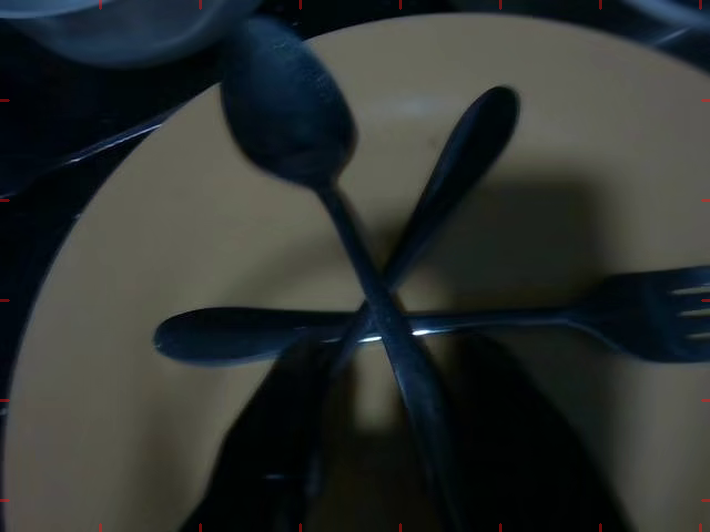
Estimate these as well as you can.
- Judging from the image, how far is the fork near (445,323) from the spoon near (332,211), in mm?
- ~50 millimetres
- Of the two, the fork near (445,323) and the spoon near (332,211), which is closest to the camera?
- the fork
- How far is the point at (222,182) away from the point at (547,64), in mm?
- ~106 millimetres
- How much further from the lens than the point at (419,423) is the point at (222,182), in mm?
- ~53 millimetres
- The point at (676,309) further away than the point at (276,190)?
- no
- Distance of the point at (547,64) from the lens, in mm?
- ~134 millimetres
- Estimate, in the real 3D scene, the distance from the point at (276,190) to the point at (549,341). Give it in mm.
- ~90 millimetres
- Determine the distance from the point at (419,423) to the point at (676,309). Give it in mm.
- ~67 millimetres
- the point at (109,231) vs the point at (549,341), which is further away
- the point at (109,231)
